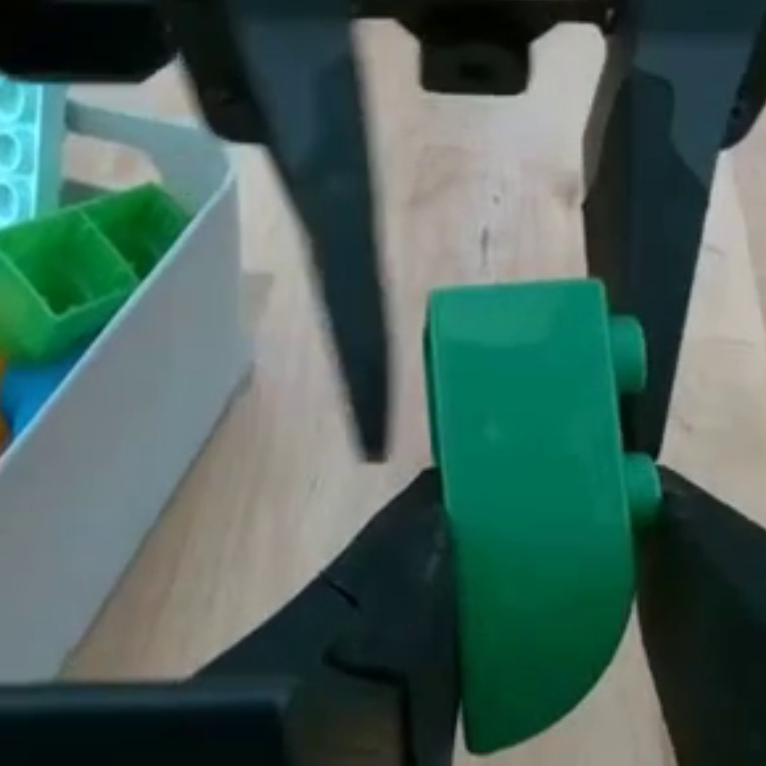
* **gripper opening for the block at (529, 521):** 0.023m
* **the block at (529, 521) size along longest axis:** 0.046m
